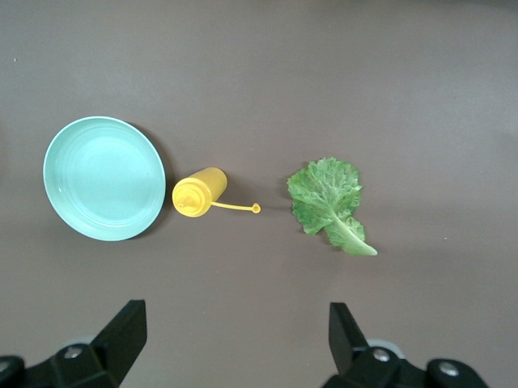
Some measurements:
If I'm looking through this camera, how far away is the yellow squeeze bottle?
36.0 cm
Could a parallel gripper set to 10 cm close around the mint-green plate?
no
